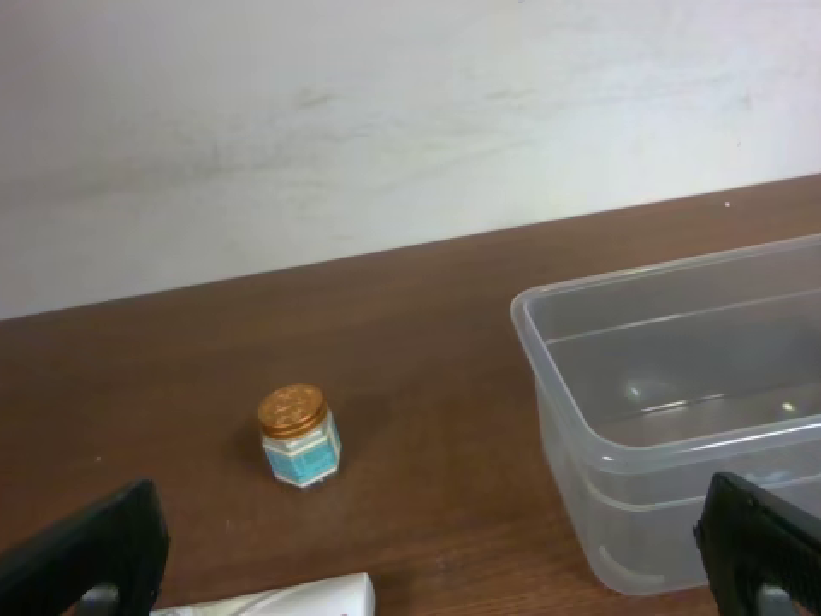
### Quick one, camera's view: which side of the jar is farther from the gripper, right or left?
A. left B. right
A

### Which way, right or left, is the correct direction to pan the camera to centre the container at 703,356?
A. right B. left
A

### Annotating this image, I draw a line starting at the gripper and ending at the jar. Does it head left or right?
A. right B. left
B

